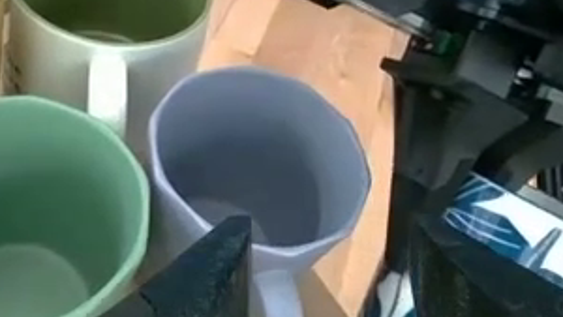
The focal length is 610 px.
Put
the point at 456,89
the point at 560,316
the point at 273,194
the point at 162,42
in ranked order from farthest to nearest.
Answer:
the point at 273,194 → the point at 162,42 → the point at 456,89 → the point at 560,316

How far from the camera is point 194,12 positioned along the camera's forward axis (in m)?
0.310

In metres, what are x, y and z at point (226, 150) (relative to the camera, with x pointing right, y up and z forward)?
(-0.027, 0.004, 0.290)

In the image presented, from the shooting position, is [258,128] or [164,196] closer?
[164,196]

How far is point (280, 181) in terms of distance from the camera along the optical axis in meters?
0.297

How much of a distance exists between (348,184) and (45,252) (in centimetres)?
14.0

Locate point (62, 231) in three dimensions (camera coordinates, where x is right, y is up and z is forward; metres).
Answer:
(-0.098, -0.032, 0.271)

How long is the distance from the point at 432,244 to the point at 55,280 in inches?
8.70

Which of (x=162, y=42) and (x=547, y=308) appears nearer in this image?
(x=547, y=308)

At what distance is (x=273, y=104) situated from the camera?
0.272m

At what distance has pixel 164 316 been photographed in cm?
6.9

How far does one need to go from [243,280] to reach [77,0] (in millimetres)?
279

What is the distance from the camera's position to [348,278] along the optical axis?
1.701ft

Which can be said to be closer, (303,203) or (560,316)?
(560,316)

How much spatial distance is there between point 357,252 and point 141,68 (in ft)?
1.054

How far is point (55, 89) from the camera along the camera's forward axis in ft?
0.896

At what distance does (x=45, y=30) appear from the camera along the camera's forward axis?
250mm

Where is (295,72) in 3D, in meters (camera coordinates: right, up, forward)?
(0.014, 0.092, 0.640)

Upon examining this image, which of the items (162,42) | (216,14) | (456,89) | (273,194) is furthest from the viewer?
(216,14)

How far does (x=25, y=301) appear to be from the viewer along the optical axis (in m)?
0.262

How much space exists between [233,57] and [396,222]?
0.411 meters

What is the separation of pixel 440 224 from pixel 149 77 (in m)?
0.200

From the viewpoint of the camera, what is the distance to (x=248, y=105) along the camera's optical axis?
0.273 m
